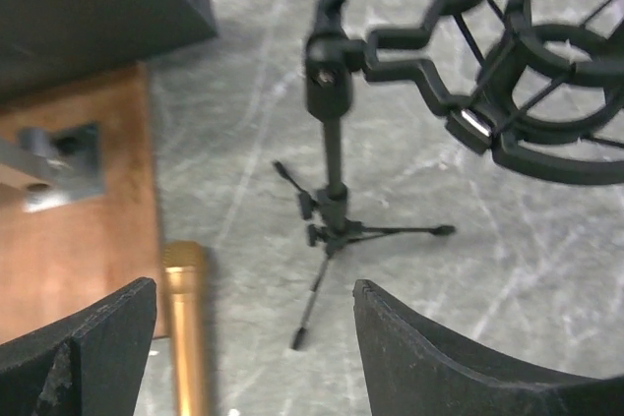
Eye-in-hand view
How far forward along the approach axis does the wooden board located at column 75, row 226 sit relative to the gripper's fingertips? 240mm
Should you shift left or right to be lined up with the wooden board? Left
